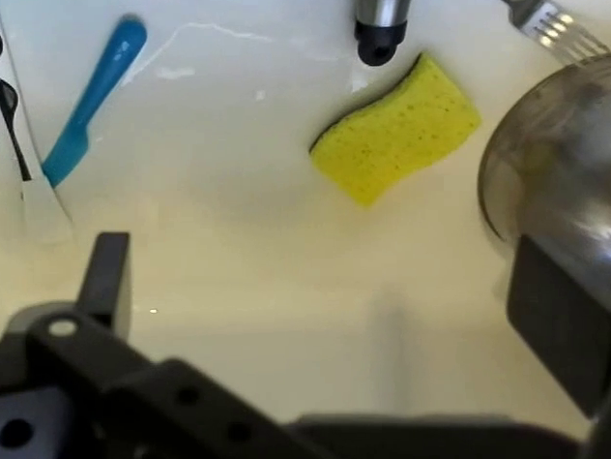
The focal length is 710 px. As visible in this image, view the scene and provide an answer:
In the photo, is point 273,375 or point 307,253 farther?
point 273,375

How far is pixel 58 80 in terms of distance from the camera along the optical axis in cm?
49.0

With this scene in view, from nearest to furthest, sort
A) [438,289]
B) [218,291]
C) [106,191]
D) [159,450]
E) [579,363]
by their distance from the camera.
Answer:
[159,450]
[579,363]
[106,191]
[218,291]
[438,289]

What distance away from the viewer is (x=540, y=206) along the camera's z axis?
569 millimetres

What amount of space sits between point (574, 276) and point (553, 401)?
69.3 centimetres

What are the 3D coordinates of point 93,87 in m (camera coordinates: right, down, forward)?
(-0.154, -0.103, 0.496)

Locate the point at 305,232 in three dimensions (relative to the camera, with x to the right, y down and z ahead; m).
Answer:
(-0.001, 0.003, 0.616)

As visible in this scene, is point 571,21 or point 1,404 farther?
point 571,21

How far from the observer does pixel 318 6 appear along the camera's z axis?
50.7 centimetres

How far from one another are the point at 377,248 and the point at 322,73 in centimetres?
17.6

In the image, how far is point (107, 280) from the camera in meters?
0.129

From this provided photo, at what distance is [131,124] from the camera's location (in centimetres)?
52.4

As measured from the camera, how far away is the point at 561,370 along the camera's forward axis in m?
0.153

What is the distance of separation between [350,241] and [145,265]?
17.8 cm

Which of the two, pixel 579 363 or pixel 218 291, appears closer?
pixel 579 363

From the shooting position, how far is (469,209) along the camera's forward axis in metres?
0.640

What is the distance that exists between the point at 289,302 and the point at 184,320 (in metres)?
0.096

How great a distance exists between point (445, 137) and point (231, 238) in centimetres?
18.8

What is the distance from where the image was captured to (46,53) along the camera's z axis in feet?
1.564

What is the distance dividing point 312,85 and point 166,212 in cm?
15.5

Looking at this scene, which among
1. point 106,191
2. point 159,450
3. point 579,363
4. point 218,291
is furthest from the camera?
point 218,291

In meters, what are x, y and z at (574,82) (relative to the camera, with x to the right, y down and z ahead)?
(0.199, -0.112, 0.571)

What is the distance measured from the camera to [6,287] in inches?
22.46
